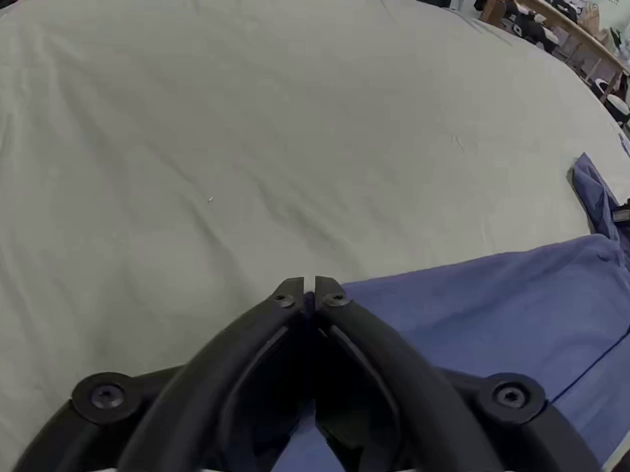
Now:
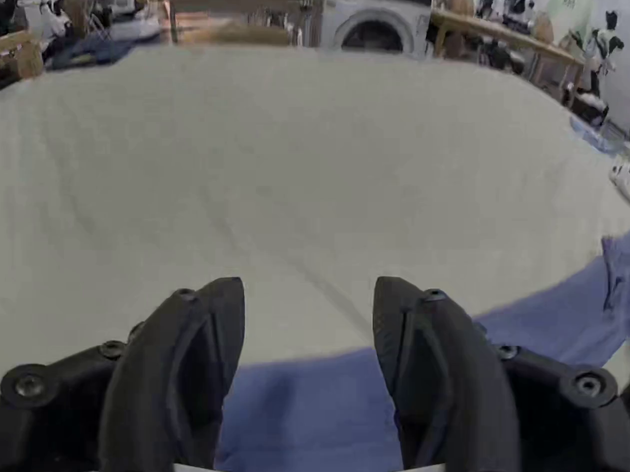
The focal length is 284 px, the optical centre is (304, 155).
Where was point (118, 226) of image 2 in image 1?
[72, 284]
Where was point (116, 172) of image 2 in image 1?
[71, 168]
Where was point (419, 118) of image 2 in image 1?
[499, 110]
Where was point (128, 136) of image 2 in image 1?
[98, 97]
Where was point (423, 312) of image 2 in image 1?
on the gripper
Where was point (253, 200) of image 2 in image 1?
[297, 253]
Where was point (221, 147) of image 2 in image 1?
[240, 131]
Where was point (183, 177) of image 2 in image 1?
[176, 191]
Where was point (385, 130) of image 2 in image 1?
[468, 126]
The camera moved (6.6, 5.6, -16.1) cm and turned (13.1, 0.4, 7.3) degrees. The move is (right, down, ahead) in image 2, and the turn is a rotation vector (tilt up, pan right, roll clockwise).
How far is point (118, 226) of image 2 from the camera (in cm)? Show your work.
Same point in image 1: (72, 284)
Lens distortion: too large to triangulate
Depth by eye ≈ 27.3 cm
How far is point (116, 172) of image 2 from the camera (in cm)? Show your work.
Same point in image 1: (71, 168)
Lens distortion: too large to triangulate
Depth by eye ≈ 34.3 cm
